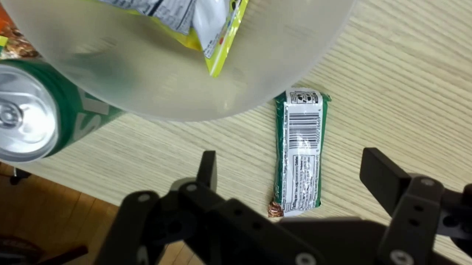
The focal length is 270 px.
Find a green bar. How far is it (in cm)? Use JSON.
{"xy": [303, 154], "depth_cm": 23.5}
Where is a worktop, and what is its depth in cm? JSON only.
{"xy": [398, 92], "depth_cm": 24.5}
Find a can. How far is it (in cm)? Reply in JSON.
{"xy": [40, 110], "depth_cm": 14.0}
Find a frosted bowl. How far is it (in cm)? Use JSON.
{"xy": [177, 88], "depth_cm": 19.2}
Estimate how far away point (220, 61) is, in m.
0.202
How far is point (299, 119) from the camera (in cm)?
22.7
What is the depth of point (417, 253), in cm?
7.0
